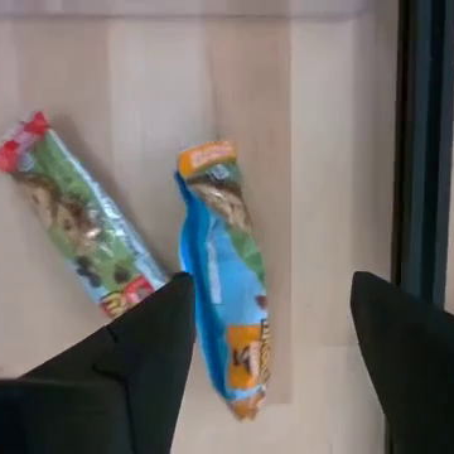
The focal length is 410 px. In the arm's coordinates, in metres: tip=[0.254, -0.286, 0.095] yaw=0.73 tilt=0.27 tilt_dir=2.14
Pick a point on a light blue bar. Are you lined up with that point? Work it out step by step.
Light blue bar: pixel (226, 290)
Where the gripper would land: (258, 246)
Offset right in the image ≈ -0.014 m
Offset up in the image ≈ -0.021 m
Image right, in the arm's axes = (cos(yaw), sin(yaw)) = (cos(0.73), sin(0.73)) = (0.745, 0.667)
Image up, in the arm's axes = (-sin(yaw), cos(yaw)) = (-0.667, 0.745)
Move = offset right × image right + offset up × image up = -0.014 × (0.745, 0.667) + (-0.021) × (-0.667, 0.745) = (0.004, -0.025) m
Goal = tip + move = (0.254, -0.286) + (0.004, -0.025) = (0.258, -0.311) m
Length of the move = √(0.004² + (-0.025)²) = 0.025 m
Lined up (within 0.02 m)? 0.025 ≥ 0.02, so no
